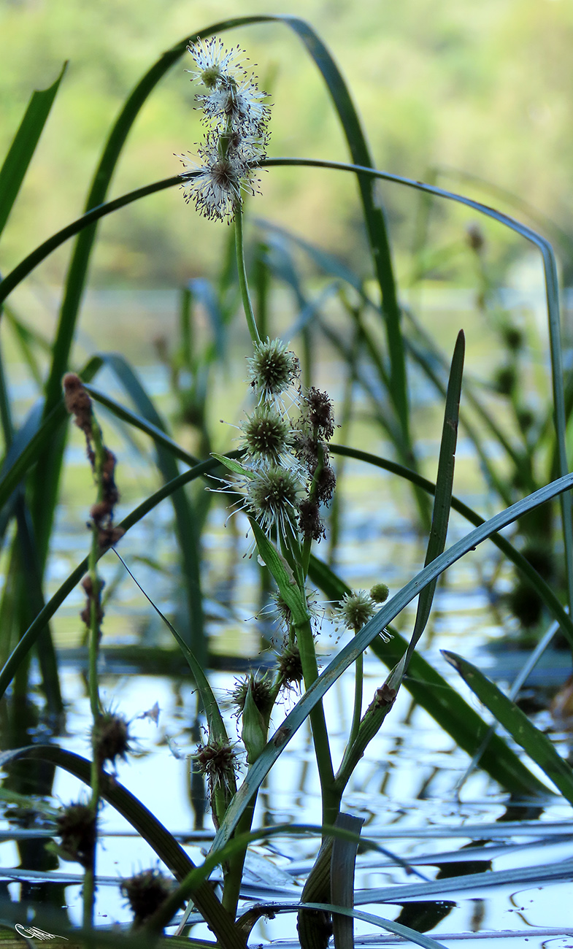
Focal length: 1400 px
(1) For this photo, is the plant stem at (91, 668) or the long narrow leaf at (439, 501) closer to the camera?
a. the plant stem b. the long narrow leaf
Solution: a
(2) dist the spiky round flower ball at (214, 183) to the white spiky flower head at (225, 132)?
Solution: 1.2 centimetres
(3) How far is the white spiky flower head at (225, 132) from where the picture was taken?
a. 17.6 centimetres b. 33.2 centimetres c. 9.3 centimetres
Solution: b
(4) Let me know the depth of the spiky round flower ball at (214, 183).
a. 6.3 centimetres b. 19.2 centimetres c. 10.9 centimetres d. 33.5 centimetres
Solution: d
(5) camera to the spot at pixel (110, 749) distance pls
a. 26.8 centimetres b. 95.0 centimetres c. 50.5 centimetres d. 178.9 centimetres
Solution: a
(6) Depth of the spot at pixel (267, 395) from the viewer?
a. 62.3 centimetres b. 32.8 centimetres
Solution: b
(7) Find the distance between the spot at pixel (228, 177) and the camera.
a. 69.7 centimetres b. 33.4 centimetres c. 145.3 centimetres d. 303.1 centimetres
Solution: b
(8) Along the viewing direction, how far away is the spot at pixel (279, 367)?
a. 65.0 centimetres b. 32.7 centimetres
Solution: b
